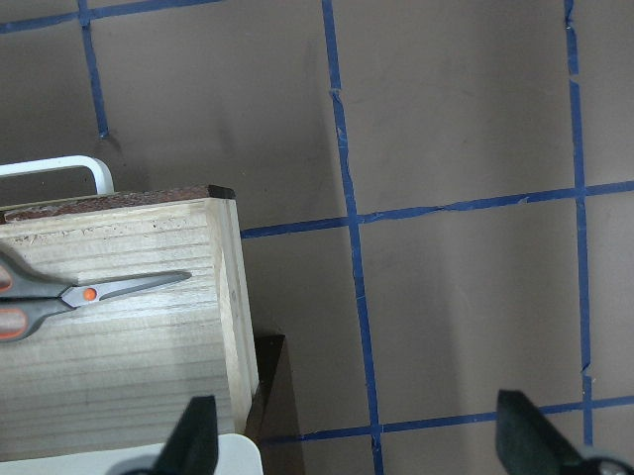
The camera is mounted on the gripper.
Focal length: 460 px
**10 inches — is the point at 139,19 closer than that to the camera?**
nope

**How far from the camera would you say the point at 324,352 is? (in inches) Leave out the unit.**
20.0

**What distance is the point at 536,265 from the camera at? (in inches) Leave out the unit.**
19.3

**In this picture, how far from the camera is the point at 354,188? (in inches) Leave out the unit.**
18.9

